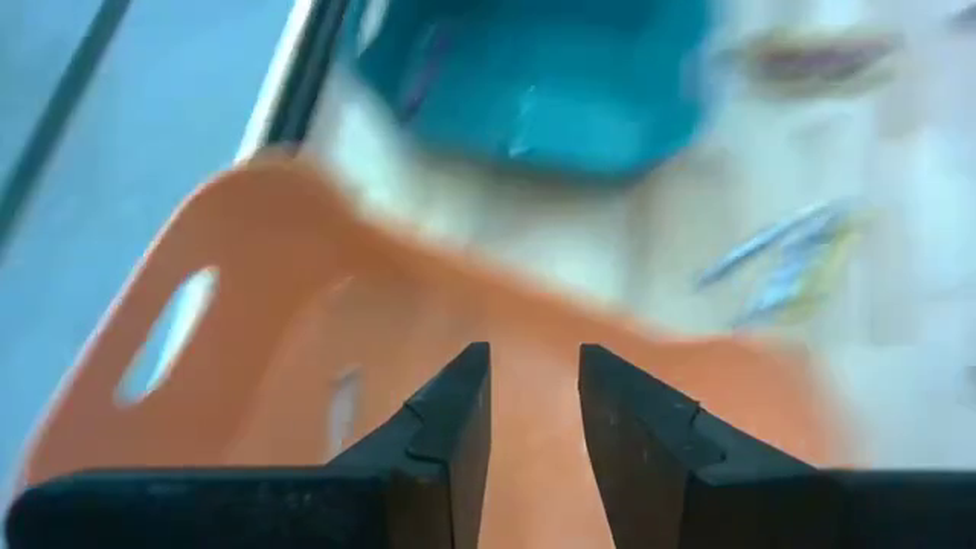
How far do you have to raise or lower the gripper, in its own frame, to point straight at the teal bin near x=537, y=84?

0.066 m up.

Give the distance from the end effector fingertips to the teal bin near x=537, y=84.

0.295 m.

